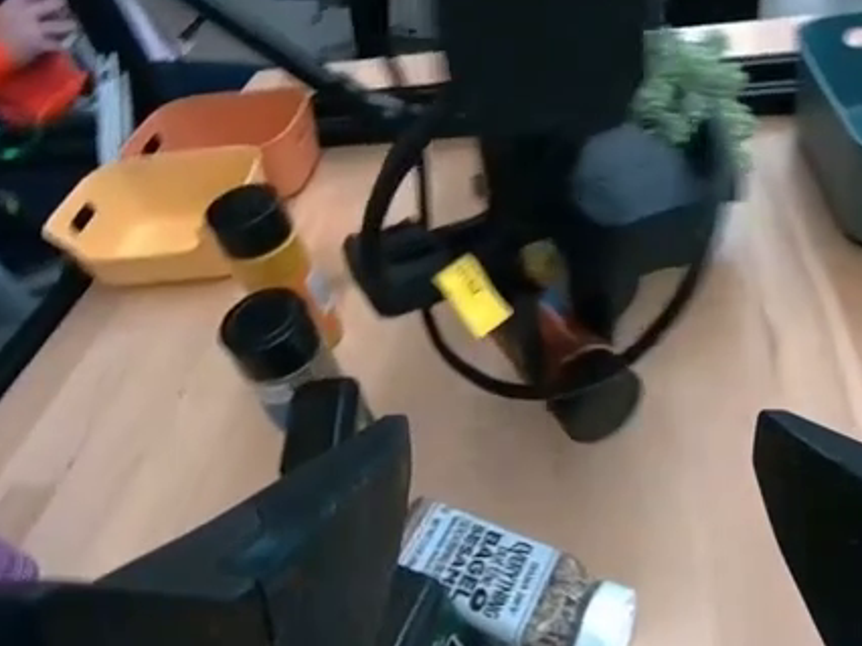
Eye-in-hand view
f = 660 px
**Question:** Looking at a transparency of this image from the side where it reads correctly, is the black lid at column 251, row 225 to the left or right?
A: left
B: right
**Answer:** A

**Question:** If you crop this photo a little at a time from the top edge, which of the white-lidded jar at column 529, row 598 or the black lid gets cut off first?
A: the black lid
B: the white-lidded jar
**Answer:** A

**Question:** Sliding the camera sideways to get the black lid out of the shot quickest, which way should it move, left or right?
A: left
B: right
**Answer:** B

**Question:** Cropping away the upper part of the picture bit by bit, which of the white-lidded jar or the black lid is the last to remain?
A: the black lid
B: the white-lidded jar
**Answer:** B

